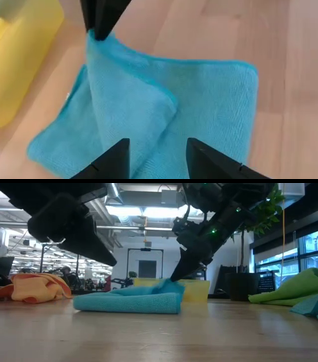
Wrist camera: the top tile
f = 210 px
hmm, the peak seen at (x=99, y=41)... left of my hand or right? Should be left.
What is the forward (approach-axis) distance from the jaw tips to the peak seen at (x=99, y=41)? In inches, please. Approx. 4.4 inches.
